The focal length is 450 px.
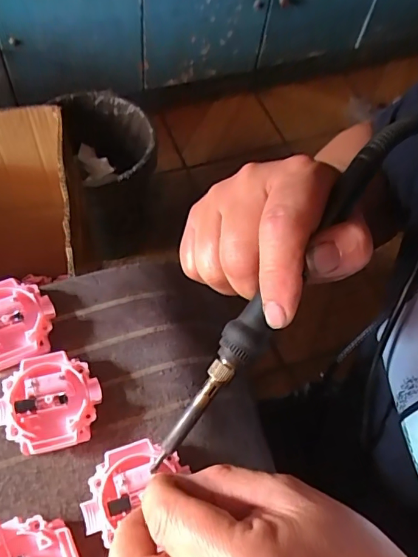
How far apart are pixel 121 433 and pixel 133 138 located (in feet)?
3.075

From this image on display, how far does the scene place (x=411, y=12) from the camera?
4.953 feet

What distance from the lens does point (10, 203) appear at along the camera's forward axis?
0.741 meters

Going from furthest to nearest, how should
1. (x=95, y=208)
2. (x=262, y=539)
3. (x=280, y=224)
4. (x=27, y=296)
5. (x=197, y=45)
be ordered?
(x=197, y=45) → (x=95, y=208) → (x=27, y=296) → (x=280, y=224) → (x=262, y=539)

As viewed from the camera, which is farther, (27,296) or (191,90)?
(191,90)

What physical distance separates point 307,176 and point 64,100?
88.6 cm

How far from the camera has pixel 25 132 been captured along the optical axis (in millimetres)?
636

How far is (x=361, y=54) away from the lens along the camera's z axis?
5.027 feet

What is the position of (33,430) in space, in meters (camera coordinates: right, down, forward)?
(-0.092, 0.080, 0.228)

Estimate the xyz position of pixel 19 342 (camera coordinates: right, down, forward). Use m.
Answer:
(-0.110, 0.037, 0.258)

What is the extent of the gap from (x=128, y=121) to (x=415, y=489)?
2.986 ft

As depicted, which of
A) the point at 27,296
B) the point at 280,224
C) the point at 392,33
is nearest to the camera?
the point at 280,224

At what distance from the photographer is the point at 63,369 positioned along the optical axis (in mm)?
245

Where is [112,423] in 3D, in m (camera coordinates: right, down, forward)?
(-0.054, 0.081, 0.244)

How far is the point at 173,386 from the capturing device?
258mm

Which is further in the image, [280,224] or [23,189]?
[23,189]

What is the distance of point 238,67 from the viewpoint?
1.346 meters

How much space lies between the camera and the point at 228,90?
1377mm

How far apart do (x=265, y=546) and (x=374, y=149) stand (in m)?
0.178

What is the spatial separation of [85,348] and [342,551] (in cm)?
17.2

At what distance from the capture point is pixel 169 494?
0.582ft

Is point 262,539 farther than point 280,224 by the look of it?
No

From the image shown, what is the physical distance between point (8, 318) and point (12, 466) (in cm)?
8.3
